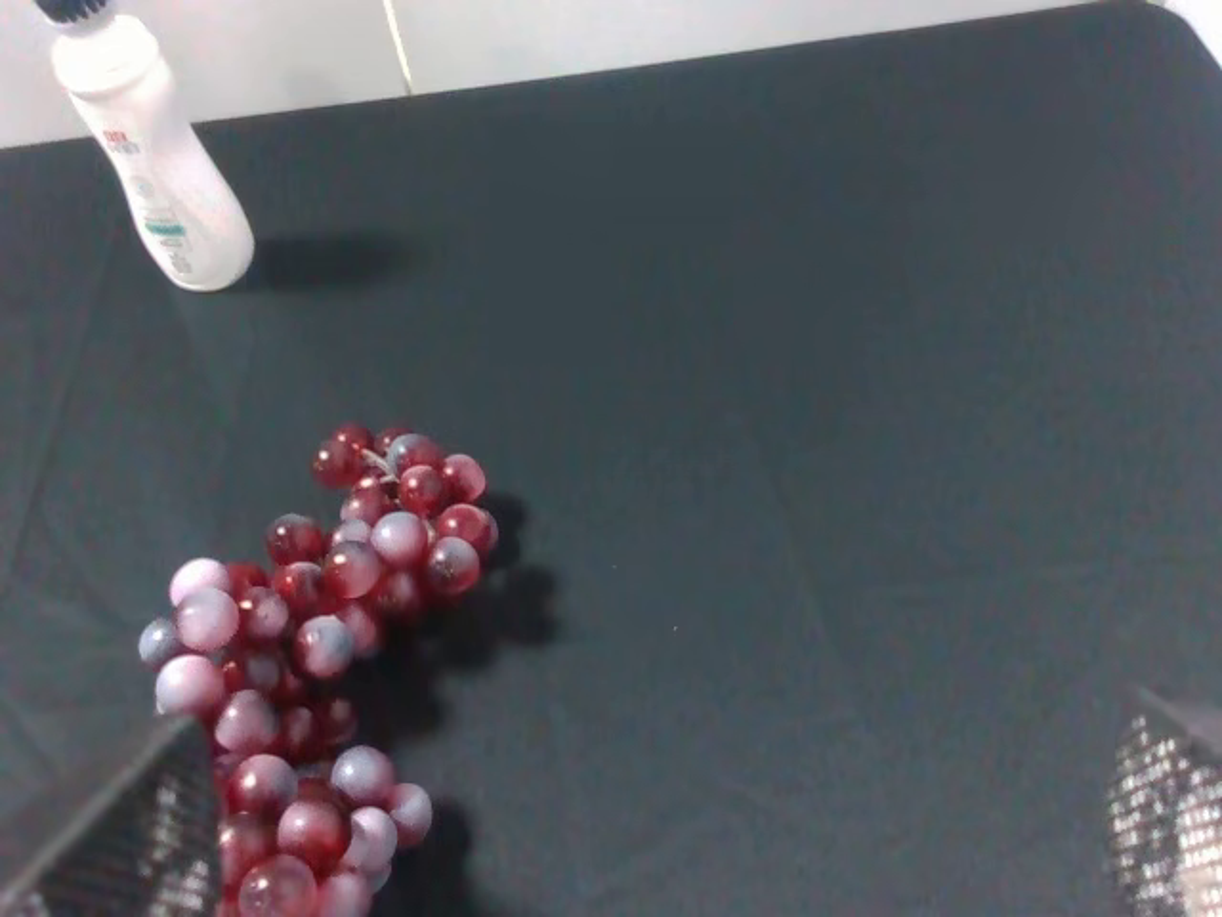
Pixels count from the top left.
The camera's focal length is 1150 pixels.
How wide is the grape seen at (316, 667) where the fingers would close on it? Use centimetres. Leave out the unit.

1.8

